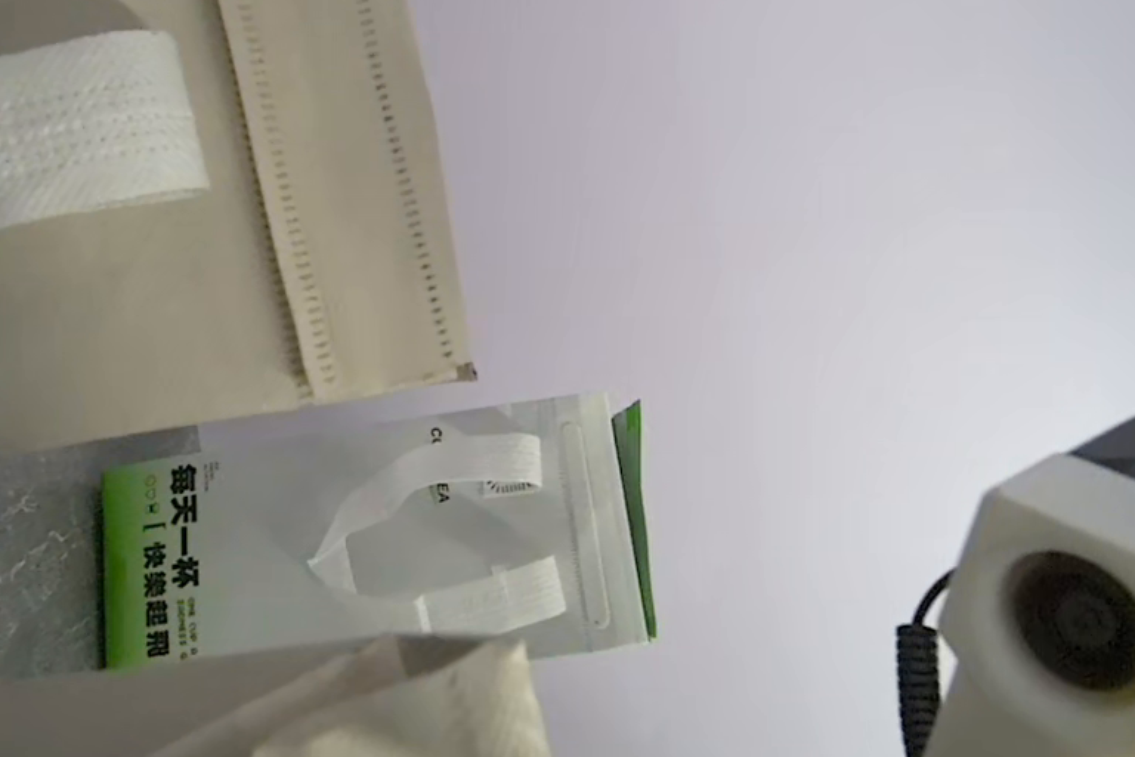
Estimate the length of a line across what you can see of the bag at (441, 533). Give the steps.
Actual size ≈ 26.9 cm
Opposite edges: (105, 558), (642, 519)
Size in pixels = √((642 − 105)² + (558 − 519)²) = 538 px
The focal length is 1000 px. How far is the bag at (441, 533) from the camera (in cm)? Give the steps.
Distance from the camera = focal length × actual size / size in pixels = 1000 × 26.9 / 538 = 50.0 cm
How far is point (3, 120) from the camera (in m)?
0.155
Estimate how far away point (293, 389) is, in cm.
17.9
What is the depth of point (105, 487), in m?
0.520
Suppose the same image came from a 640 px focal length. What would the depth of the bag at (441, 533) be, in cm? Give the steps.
Distance from the camera = focal length × actual size / size in pixels = 640 × 26.9 / 538 = 32.0 cm
